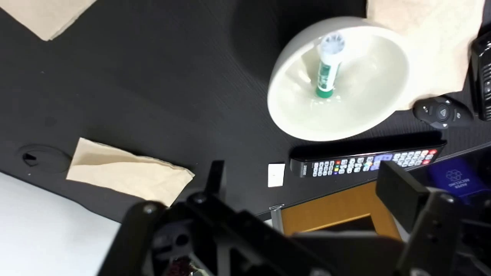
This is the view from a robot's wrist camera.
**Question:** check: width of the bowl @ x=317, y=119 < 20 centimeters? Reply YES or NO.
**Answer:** YES.

